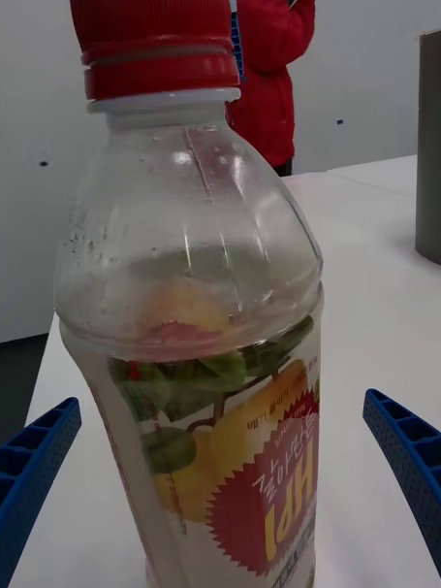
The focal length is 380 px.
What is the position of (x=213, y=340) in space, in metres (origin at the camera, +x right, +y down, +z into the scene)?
(-0.001, 0.009, 0.072)

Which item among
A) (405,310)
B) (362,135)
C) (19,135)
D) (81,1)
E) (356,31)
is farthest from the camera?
(362,135)

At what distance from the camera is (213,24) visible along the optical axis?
0.068 metres

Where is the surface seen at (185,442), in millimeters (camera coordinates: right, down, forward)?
(-8, 32, 82)

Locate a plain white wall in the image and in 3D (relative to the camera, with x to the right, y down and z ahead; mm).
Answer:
[380, 72], at (726, -1006, 1716)

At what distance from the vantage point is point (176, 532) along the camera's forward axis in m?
0.096

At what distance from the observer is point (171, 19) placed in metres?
0.065

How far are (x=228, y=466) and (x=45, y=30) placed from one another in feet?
5.506

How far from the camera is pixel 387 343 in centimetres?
30.7

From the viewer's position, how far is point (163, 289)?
71mm

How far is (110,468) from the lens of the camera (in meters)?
0.214

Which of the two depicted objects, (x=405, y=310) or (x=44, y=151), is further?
(x=44, y=151)

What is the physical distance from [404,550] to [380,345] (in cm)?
16.2

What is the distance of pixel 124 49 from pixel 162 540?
11.4 cm

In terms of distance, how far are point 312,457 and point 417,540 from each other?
101 millimetres

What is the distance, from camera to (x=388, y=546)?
168 mm

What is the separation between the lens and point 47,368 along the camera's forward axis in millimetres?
303

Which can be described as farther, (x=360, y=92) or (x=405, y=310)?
(x=360, y=92)
